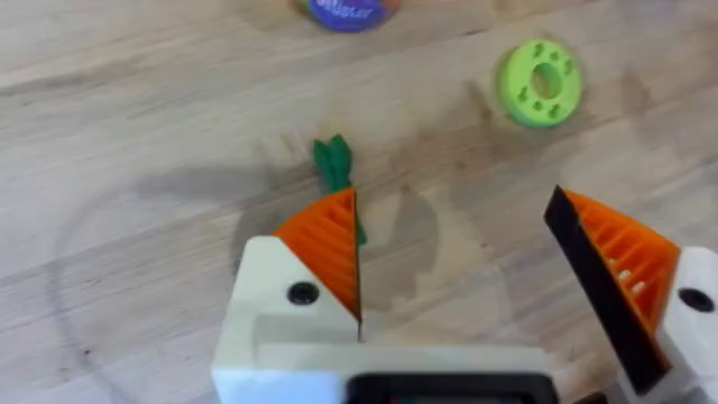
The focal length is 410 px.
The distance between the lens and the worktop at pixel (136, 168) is 0.341 metres.
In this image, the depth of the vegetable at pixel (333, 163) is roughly 0.376 metres.
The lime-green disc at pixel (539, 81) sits 0.462 metres from the camera.
